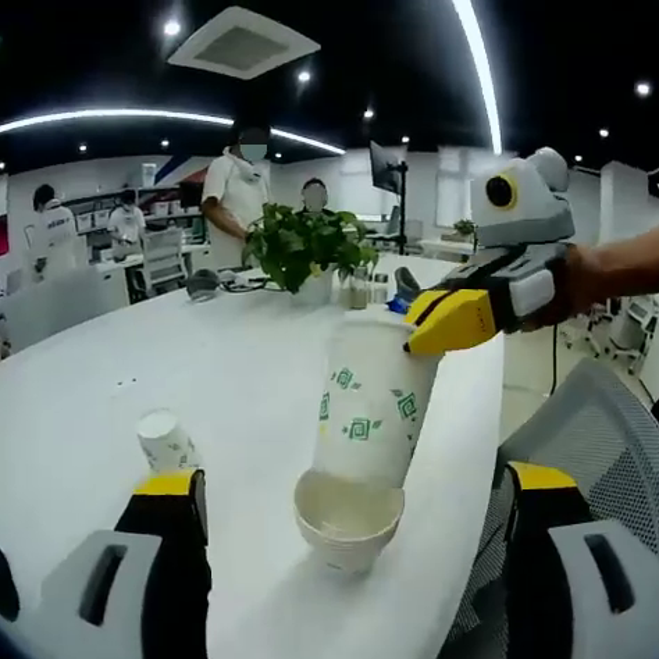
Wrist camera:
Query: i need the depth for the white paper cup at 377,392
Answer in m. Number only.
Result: 0.145
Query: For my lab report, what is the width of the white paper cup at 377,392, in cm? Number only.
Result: 5.6
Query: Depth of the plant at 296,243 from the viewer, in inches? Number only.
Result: 29.2
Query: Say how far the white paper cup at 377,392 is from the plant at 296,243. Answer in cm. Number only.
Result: 67.3
